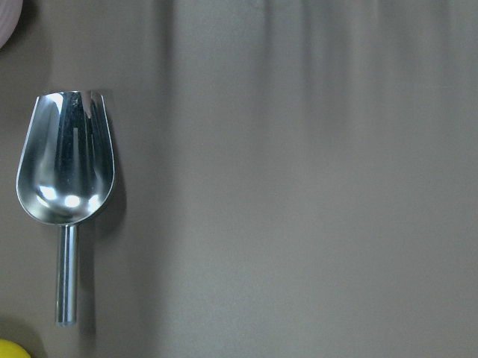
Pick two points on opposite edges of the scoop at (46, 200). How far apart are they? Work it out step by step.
Physical size ≈ 7.9 cm
Opposite edges: (17, 193), (96, 213)
Apparent size = √((96 - 17)² + (213 - 193)²) = 81 px
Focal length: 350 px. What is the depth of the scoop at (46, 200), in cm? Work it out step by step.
Depth = focal length × physical size / apparent size = 350 × 7.9 / 81 = 34.1 cm
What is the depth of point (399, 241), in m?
0.389
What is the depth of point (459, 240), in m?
0.390
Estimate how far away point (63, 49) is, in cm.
38.4
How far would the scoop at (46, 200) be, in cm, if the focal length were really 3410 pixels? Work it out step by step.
Depth = focal length × physical size / apparent size = 3410 × 7.9 / 81 = 332.6 cm
